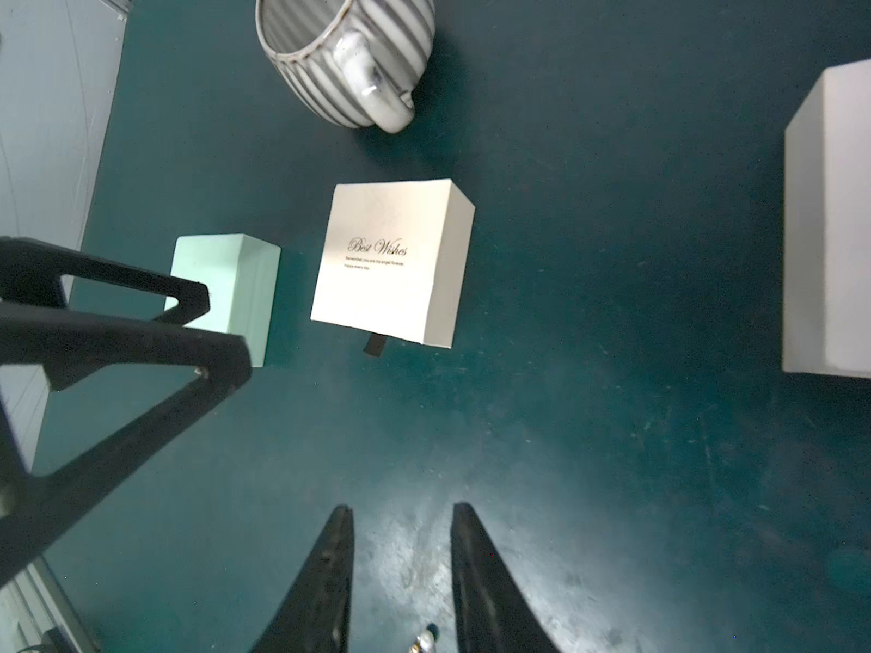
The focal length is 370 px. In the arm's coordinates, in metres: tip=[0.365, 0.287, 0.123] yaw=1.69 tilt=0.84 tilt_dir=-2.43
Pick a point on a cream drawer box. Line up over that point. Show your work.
Cream drawer box: pixel (393, 265)
Spot straight below the gripper: (512, 470)
Offset right in the image ≈ -0.046 m
Offset up in the image ≈ 0.099 m
Image right, in the arm's axes = (cos(yaw), sin(yaw)) = (cos(1.69), sin(1.69)) = (-0.119, 0.993)
Image up, in the arm's axes = (-sin(yaw), cos(yaw)) = (-0.993, -0.119)
Move = offset right · image right + offset up · image up = -0.046 · (-0.119, 0.993) + 0.099 · (-0.993, -0.119) = (-0.093, -0.057) m
New position = tip + move = (0.365, 0.287) + (-0.093, -0.057) = (0.272, 0.230) m
Length of the move = √((-0.093)² + (-0.057)²) = 0.109 m
Lined up before the move (within 0.02 m)? 0.109 ≥ 0.02, so no
